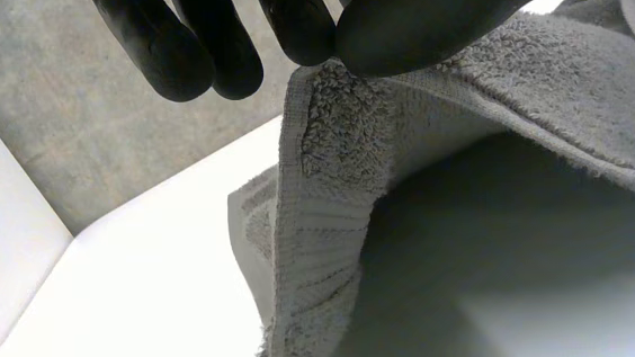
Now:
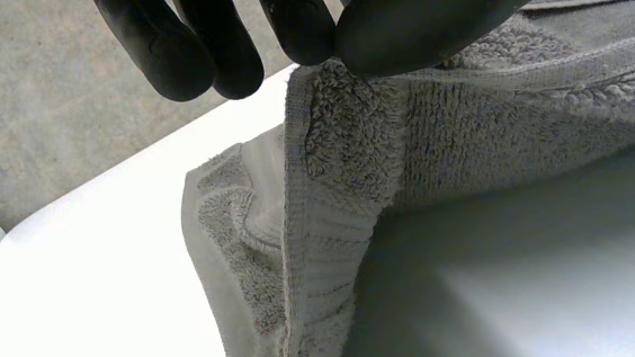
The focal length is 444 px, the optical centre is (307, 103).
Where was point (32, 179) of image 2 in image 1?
[97, 186]
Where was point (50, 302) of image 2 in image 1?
[120, 311]
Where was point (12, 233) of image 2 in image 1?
[80, 237]
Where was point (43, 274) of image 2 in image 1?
[111, 282]
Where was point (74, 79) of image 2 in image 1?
[138, 91]
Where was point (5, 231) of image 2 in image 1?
[73, 235]
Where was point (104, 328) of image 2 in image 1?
[174, 343]
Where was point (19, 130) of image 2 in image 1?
[87, 139]
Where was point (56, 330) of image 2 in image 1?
[128, 341]
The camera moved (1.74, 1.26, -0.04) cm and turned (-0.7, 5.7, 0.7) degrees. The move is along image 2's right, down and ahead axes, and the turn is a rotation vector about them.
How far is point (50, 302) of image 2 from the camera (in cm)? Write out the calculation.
Same point in image 1: (120, 311)
Lens distortion: small
Without the rotation = (120, 311) rotated by (0.7, -5.7, -0.7) degrees = (70, 317)
Parallax in x = 70 - 50 = 20 px
Pixels from centre = 70 - 307 = -237 px
Depth = (focal length * move right - pixels from centre * move ahead) / parallax = (444 * 1.74 - (-237) * (-0.04)) / 20 = (772.56 - 9.48) / 20 = 763.08 / 20 = 38.2 cm
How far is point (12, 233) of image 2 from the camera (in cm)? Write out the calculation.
Same point in image 1: (80, 237)
Lens distortion: small
Without the rotation = (80, 237) rotated by (0.7, -5.7, -0.7) degrees = (24, 242)
Parallax in x = 24 - 12 = 12 px
Pixels from centre = 24 - 307 = -283 px
Depth = (focal length * move right - pixels from centre * move ahead) / parallax = (444 * 1.74 - (-283) * (-0.04)) / 12 = (772.56 - 11.32) / 12 = 761.24 / 12 = 63.4 cm
